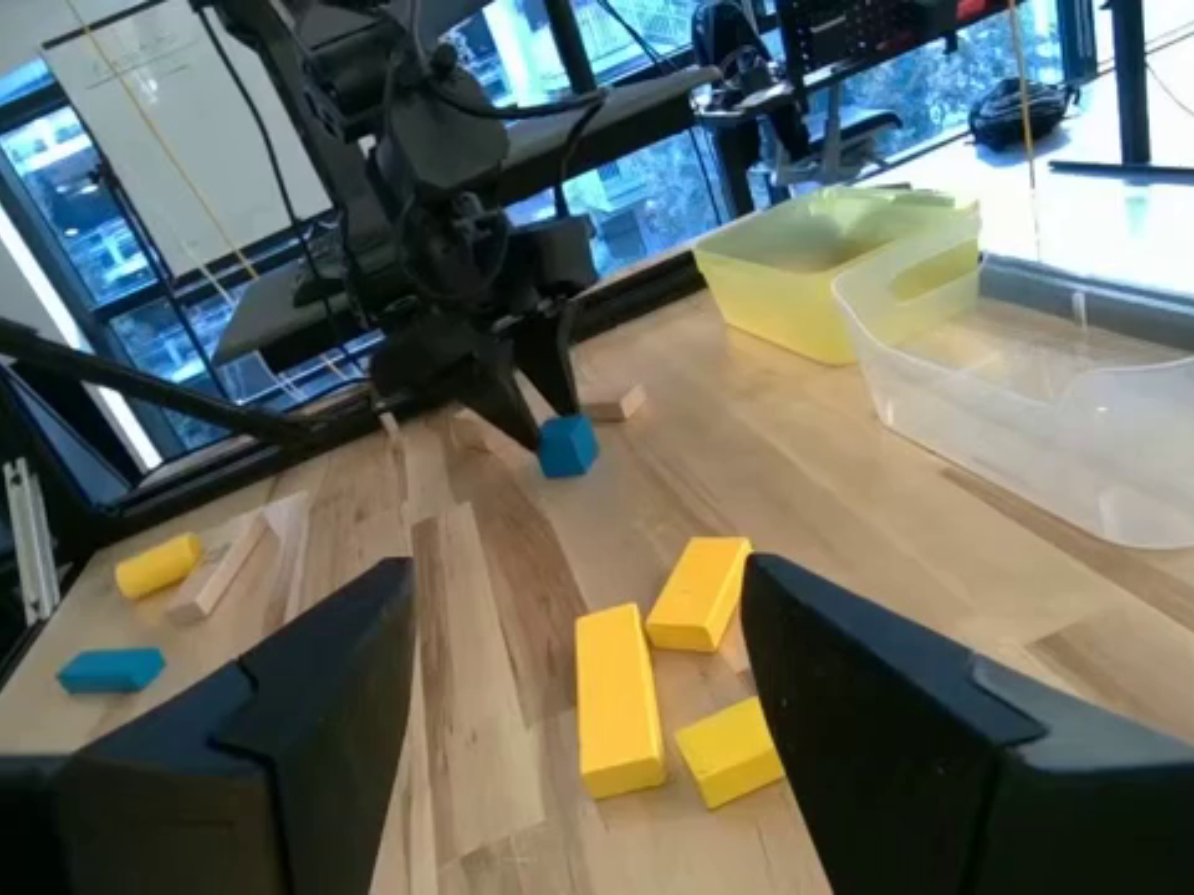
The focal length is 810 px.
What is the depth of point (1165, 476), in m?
0.282
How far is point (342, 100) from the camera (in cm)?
46.6
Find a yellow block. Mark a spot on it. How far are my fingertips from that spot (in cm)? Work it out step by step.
Where the fingertips would meet: pixel (590, 586), depth ≈ 10.9 cm
Yellow block: pixel (623, 732), depth ≈ 29.9 cm
Forward = object depth - fingertip depth = 29.9 - 10.9 = 19.0 cm
Right of the fingertips ≈ 3.0 cm
Down from the fingertips ≈ 8.6 cm
Straight-line distance = sqrt(forward^2 + right^2 + down^2) = sqrt(19.0^2 + 3.0^2 + 8.6^2) = 21.1 cm
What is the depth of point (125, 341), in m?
3.508
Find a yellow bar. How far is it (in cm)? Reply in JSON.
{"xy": [727, 744], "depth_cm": 27.0}
